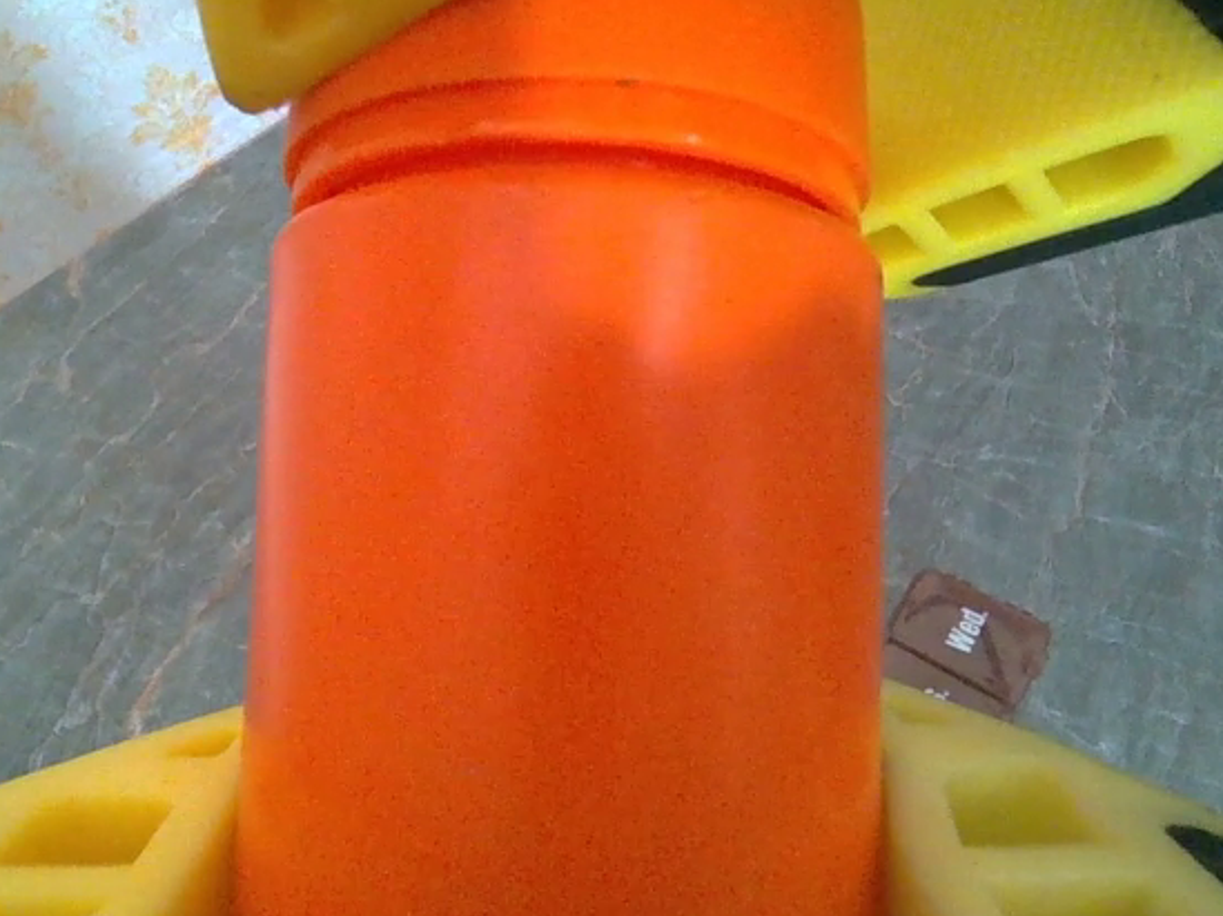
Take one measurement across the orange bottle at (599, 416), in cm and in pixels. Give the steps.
Physical size ~ 4.6 cm
Endpoints: (266, 416), (878, 416)
Size in pixels = 878 - 266 = 612 px
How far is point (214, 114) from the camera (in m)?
0.514
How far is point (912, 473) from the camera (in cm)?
31.5
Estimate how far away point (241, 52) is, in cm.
6.4
